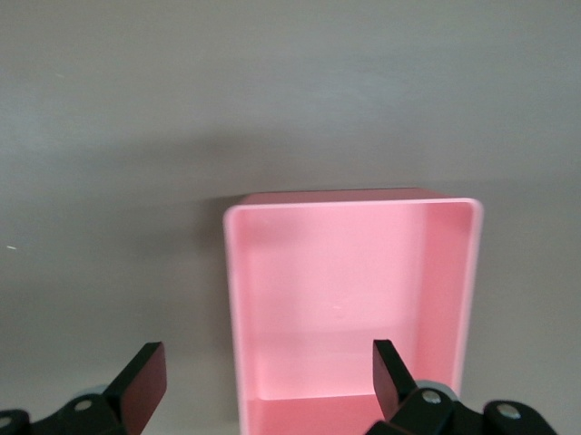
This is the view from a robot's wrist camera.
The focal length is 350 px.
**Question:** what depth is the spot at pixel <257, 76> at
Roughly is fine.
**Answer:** Estimated at 38 cm.

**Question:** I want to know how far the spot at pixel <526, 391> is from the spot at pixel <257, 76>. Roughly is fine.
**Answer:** My estimate is 58 cm.

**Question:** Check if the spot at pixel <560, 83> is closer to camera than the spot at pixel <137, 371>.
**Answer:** No.

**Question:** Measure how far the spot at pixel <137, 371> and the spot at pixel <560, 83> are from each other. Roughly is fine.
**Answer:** Estimated: 50 cm.

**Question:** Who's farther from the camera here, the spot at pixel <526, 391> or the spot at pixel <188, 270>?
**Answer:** The spot at pixel <526, 391> is more distant.

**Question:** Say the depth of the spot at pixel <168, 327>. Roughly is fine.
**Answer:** I'd estimate 46 cm.

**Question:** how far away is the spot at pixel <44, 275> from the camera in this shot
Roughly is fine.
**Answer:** I'd say 43 cm.

